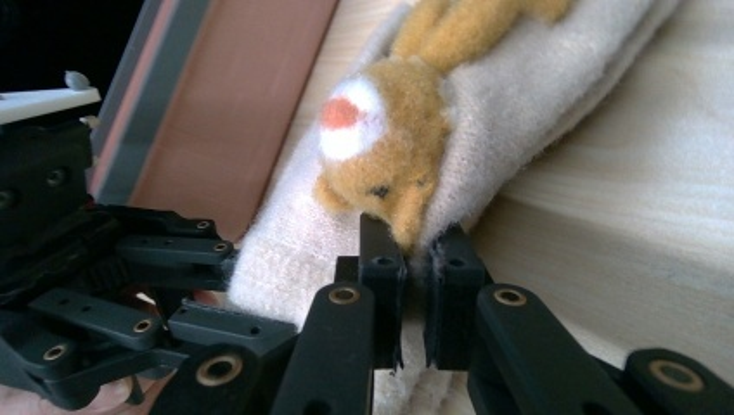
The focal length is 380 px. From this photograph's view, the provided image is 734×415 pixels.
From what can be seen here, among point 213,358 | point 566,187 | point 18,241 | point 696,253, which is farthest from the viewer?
point 18,241

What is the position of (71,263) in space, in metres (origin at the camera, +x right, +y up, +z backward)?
(-0.111, -0.021, -0.140)

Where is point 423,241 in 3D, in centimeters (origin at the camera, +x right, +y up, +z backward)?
(1.4, -0.8, -9.0)

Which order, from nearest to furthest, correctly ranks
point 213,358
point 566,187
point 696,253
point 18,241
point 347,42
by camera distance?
point 213,358 < point 696,253 < point 566,187 < point 18,241 < point 347,42

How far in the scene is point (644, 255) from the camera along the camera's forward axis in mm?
95

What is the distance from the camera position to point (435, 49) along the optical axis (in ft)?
0.306

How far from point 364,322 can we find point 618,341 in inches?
2.88

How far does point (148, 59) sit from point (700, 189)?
0.775 feet

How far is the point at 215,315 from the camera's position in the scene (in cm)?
11.9

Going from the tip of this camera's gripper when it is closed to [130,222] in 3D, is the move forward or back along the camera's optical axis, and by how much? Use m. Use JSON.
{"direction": "forward", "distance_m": 0.057}

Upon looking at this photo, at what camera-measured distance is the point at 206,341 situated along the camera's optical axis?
0.380 feet

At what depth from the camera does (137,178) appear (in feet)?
0.648

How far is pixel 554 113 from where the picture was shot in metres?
0.089

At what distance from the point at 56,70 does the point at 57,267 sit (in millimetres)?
900

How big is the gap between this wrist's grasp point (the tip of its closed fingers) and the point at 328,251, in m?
0.021

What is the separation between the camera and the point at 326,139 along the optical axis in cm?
9.1

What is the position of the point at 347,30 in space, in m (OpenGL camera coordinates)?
(-0.013, 0.115, -0.244)

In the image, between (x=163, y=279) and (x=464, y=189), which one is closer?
(x=464, y=189)

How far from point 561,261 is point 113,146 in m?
0.209

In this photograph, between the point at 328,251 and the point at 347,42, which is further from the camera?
the point at 347,42

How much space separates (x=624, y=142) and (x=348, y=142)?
0.260 ft

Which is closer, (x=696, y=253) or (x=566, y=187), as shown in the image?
(x=696, y=253)

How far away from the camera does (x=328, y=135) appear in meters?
0.091

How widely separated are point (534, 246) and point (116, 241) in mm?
164

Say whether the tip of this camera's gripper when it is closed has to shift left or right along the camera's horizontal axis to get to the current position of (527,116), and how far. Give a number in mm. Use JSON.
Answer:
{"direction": "right", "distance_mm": 29}

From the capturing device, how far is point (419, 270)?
0.089 meters

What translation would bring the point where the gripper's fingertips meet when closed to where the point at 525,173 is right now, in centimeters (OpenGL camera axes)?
(4.4, 1.8, -1.3)
